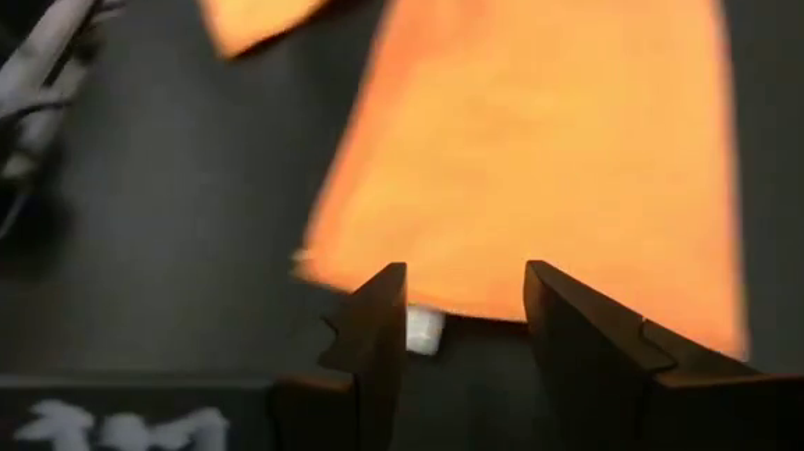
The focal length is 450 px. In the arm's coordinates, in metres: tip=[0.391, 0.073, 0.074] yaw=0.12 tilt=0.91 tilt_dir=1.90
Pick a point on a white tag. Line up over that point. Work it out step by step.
White tag: at (422, 329)
Spot straight below the gripper: (500, 346)
Error right in the image ≈ -0.028 m
Error up in the image ≈ 0.006 m
Image right, in the arm's axes = (cos(yaw), sin(yaw)) = (cos(0.12), sin(0.12)) = (0.993, 0.120)
Image up, in the arm's axes = (-sin(yaw), cos(yaw)) = (-0.120, 0.993)
Move = error right × image right + error up × image up = -0.028 × (0.993, 0.120) + 0.006 × (-0.120, 0.993) = (-0.029, 0.003) m
New position = tip + move = (0.391, 0.073) + (-0.029, 0.003) = (0.362, 0.076) m
Length of the move = √((-0.029)² + 0.003²) = 0.029 m
Lined up to begin with (within 0.02 m)? 0.029 ≥ 0.02, so no
